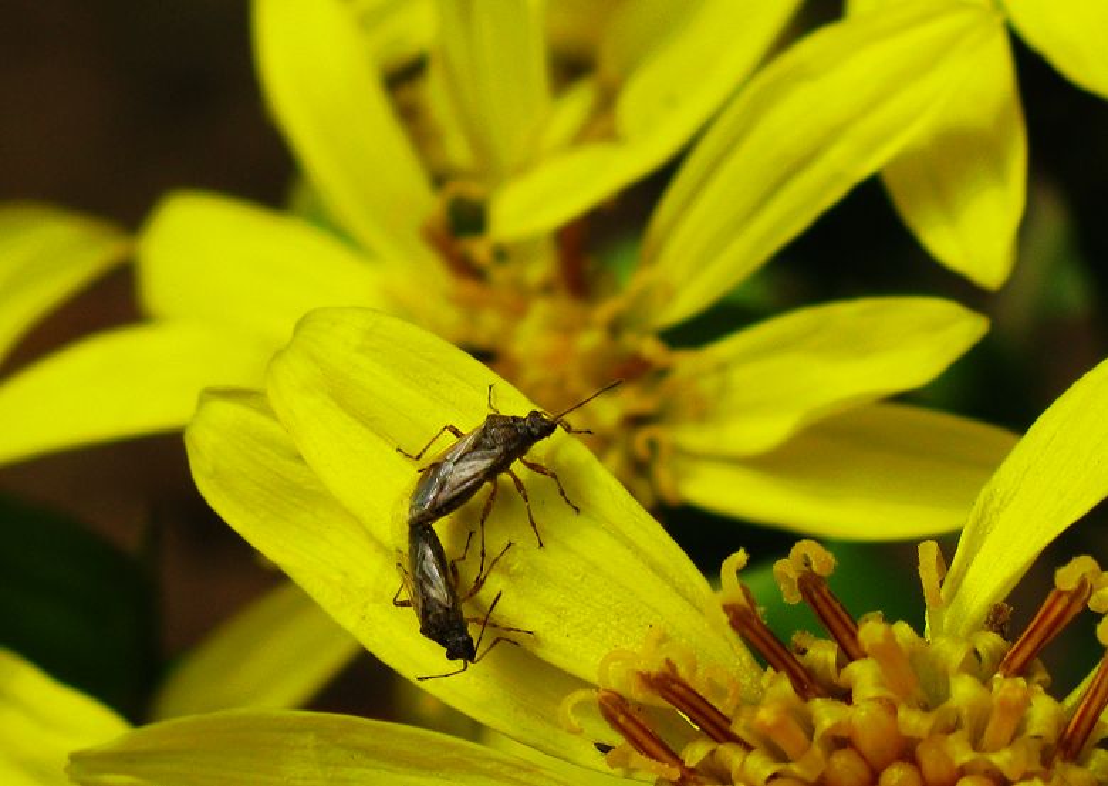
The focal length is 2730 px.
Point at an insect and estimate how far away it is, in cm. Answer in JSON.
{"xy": [485, 465], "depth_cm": 7.8}
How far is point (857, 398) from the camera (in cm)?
8.3
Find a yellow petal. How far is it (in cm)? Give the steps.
Position in the image: (439, 385)
Endpoints: (294, 343), (729, 663)
Apparent span = √((729 − 294)² + (663 − 343)²) = 540 px
True span ≈ 1.6 cm
Depth = focal length × true span ÷ apparent span = 2730 × 1.6 ÷ 540 = 8.1 cm
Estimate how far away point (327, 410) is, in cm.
7.8
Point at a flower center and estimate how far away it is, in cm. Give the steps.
Position in the image: (556, 333)
Endpoints: (442, 194), (675, 495)
Apparent span = √((675 − 442)² + (495 − 194)²) = 381 px
True span ≈ 1.3 cm
Depth = focal length × true span ÷ apparent span = 2730 × 1.3 ÷ 381 = 9.3 cm
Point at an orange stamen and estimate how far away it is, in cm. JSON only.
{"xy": [769, 645], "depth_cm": 7.9}
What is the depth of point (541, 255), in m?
0.098
